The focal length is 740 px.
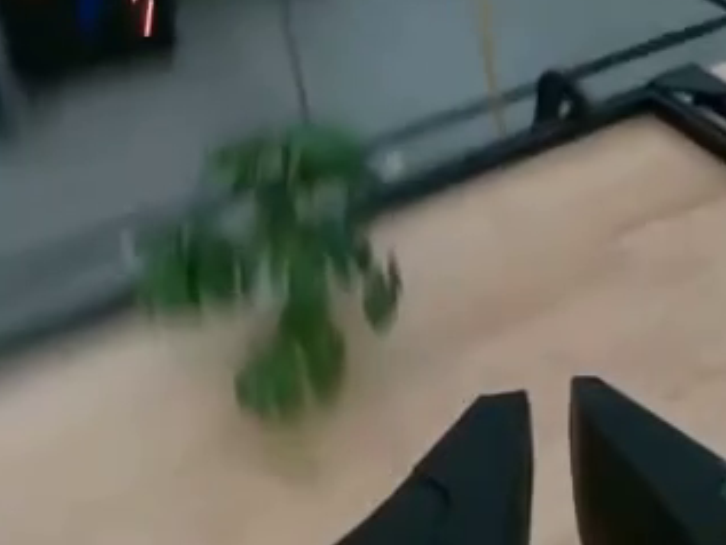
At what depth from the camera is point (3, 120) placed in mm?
2322

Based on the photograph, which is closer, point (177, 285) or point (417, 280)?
point (177, 285)

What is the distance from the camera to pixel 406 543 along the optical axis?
6.1 centimetres

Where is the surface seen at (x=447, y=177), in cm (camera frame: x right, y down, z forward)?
(7.5, -8.2, 64.1)

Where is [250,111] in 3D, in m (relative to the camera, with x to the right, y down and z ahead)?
(-0.321, -0.478, 2.265)

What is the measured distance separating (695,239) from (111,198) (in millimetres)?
1734

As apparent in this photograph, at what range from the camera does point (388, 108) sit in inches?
87.63

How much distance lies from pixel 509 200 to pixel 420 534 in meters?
0.585

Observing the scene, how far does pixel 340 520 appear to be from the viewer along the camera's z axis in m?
0.440

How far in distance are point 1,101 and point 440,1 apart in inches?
57.00

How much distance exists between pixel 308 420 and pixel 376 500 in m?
0.075

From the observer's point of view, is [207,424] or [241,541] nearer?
[241,541]

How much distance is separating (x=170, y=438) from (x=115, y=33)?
2.170 metres

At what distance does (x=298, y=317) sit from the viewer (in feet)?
1.549

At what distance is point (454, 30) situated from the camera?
250.8 centimetres

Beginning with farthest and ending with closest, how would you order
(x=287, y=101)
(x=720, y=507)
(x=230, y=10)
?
(x=230, y=10) → (x=287, y=101) → (x=720, y=507)

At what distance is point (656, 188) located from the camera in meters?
0.627

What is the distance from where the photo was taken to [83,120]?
90.15 inches

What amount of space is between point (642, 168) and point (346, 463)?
384mm

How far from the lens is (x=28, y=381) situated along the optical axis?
1.742 ft

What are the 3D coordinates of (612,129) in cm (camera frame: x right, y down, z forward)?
(24.2, -13.9, 69.1)

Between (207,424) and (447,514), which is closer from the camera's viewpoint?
(447,514)

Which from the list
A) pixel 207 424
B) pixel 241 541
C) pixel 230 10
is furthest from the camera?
pixel 230 10
